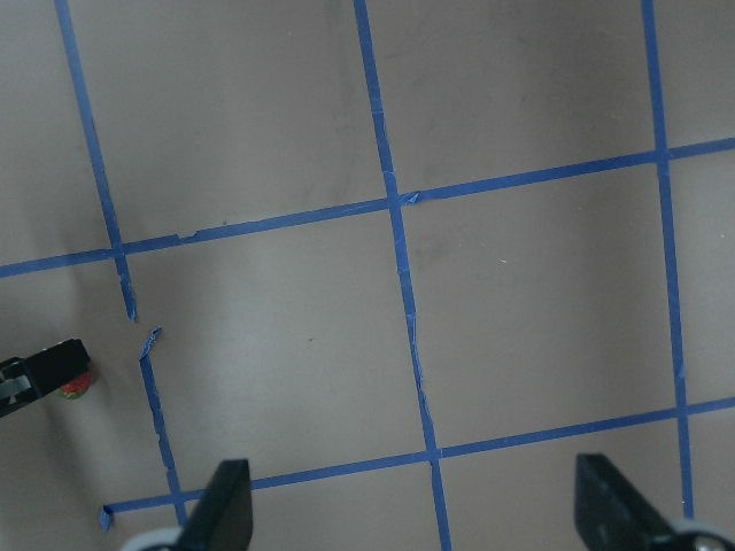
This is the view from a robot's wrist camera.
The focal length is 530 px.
camera range to the spot at 507,524: 50.7 cm
distance between the spot at 507,524 and the spot at 703,441: 20.0 cm
distance between the spot at 658,405 and the spot at 66,203: 55.9 cm
viewer distance to the spot at 703,441: 49.8 cm
depth of the spot at 108,465: 48.9 cm
Distance (the spot at 108,465, the spot at 603,43): 57.3 cm
the spot at 658,405 distance from viewpoint: 49.1 cm
